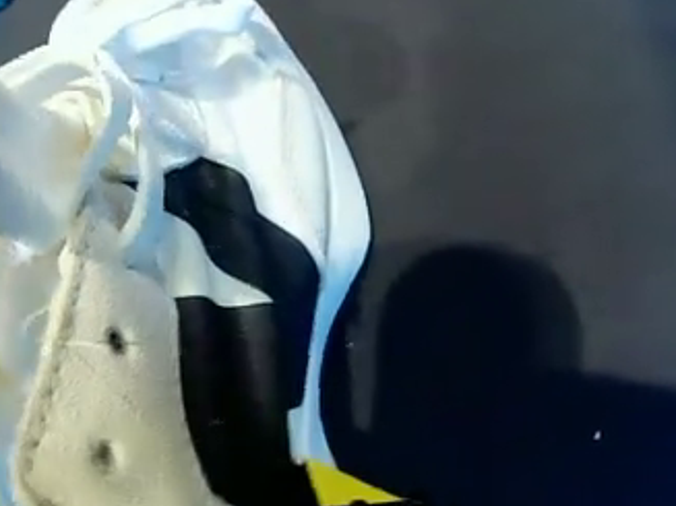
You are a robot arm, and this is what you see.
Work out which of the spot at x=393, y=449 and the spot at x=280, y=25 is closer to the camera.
The spot at x=393, y=449

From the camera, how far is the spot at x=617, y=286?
Approx. 136 mm

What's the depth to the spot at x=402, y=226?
Approx. 151 mm

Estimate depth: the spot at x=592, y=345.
Approx. 134 mm

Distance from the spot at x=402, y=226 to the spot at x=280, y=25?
Approx. 104 mm

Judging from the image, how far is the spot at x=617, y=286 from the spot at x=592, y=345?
Approx. 24 mm

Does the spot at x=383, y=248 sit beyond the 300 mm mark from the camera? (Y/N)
N

